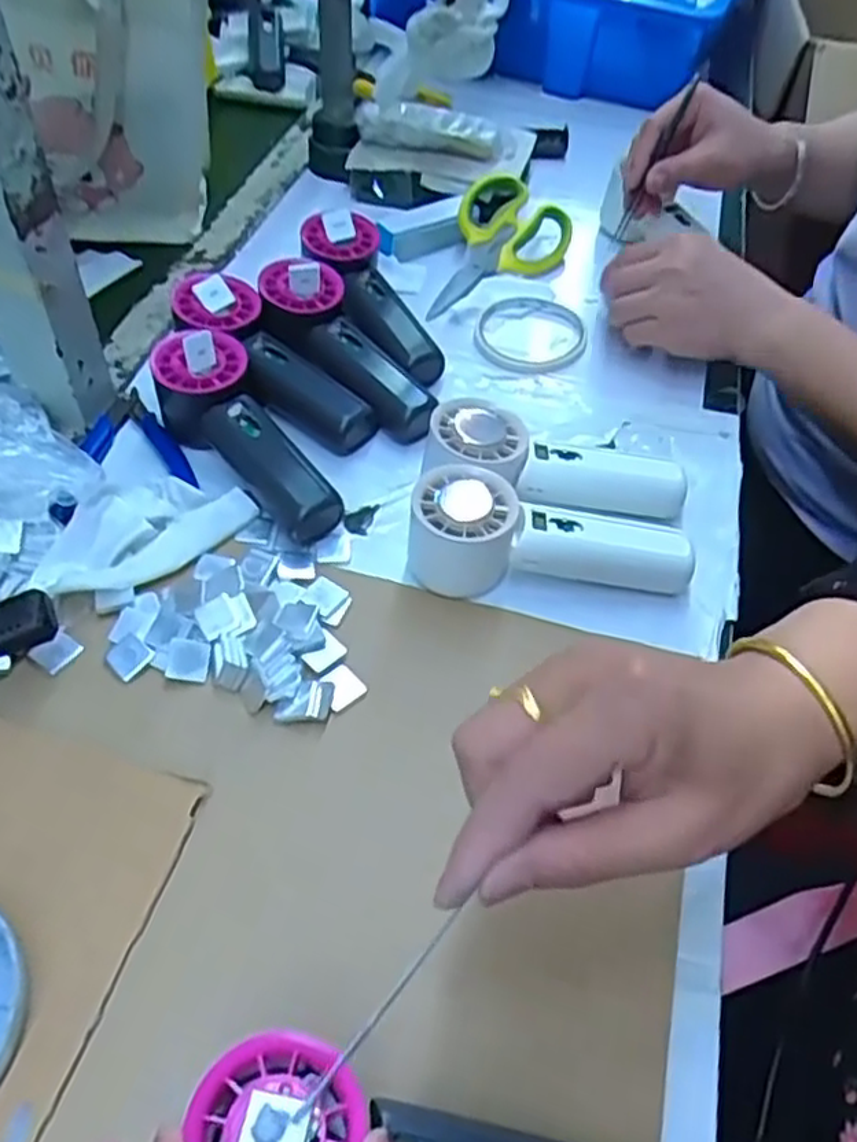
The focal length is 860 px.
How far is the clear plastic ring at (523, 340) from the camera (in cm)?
64.1
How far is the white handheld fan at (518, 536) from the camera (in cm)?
47.2
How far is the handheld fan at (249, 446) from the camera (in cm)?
50.9
